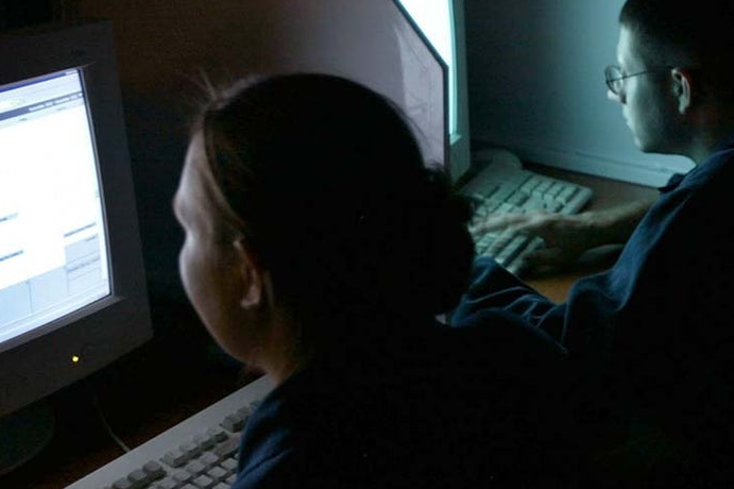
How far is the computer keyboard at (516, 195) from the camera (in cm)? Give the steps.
Opposite edges: (480, 154), (586, 208)
Actual span ≈ 20.0 cm
Span in the image = √((586 − 480)² + (208 − 154)²) = 119 px
Focal length ≈ 1200 px
Depth = focal length × actual span / span in the image = 1200 × 20.0 / 119 = 201.7 cm
